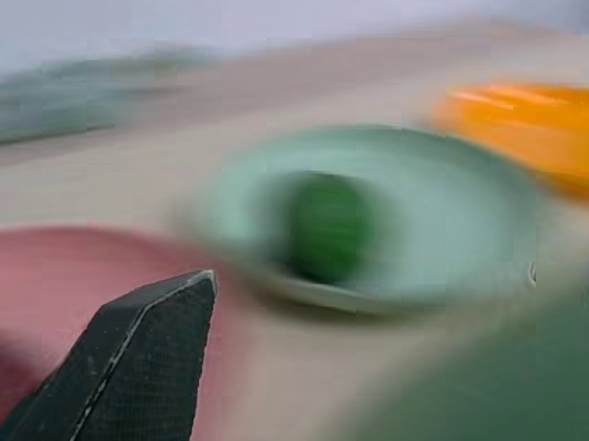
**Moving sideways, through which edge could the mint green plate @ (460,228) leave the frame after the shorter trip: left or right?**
Right

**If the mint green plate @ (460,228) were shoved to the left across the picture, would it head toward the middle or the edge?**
The middle

